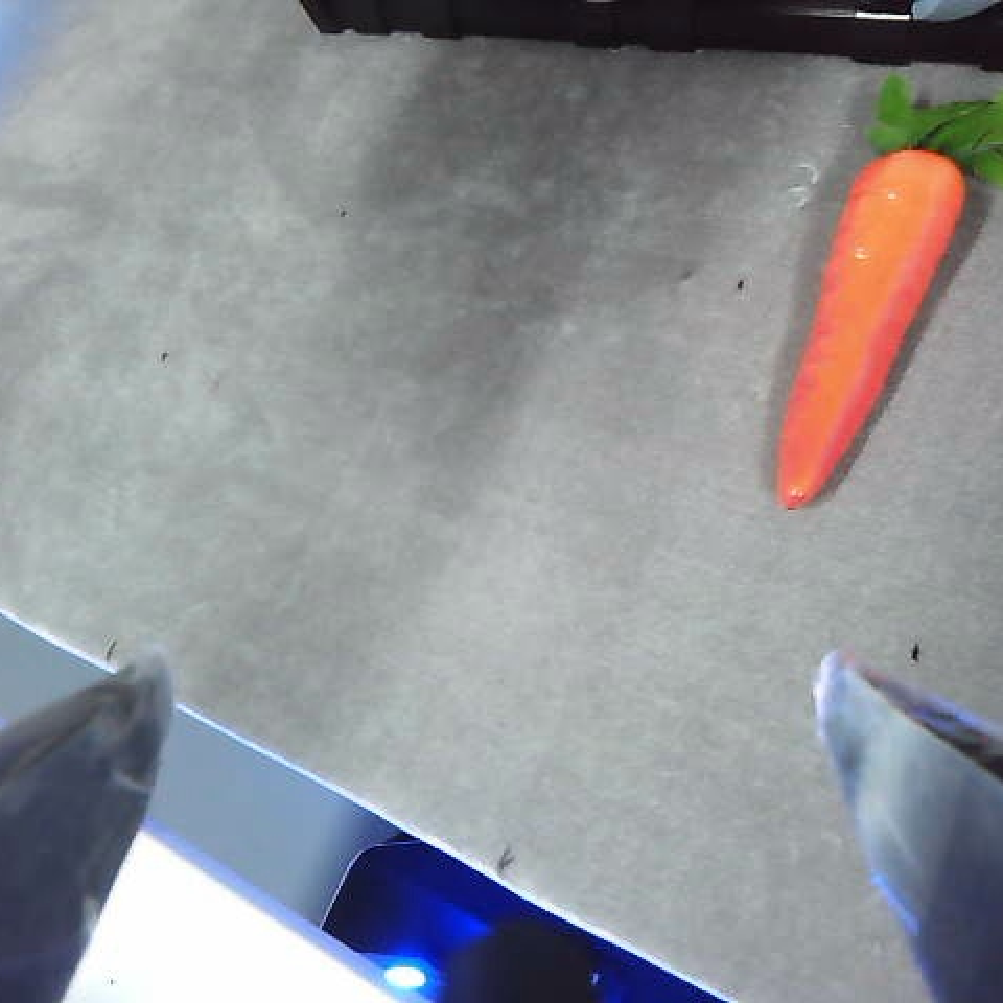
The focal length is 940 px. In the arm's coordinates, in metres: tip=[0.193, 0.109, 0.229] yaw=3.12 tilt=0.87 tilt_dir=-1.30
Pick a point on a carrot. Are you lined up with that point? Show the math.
Carrot: at (901, 210)
Spot straight below the gripper: (706, 844)
Gap right in the picture ≈ 0.095 m
Gap up in the picture ≈ 0.209 m
Picture right, in the arm's axes = (cos(yaw), sin(yaw)) = (cos(3.12), sin(3.12)) = (-1.000, 0.022)
Picture up, in the arm's axes = (-sin(yaw), cos(yaw)) = (-0.022, -1.000)
Move = gap right * picture right + gap up * picture up = 0.095 * (-1.000, 0.022) + 0.209 * (-0.022, -1.000) = (-0.100, -0.207) m
Target = tip + move = (0.193, 0.109) + (-0.100, -0.207) = (0.093, -0.098) m
Distance to move = sqrt((-0.100)^2 + (-0.207)^2) = 0.230 m
Lined up (within 0.02 m)? 0.230 >= 0.02, so no
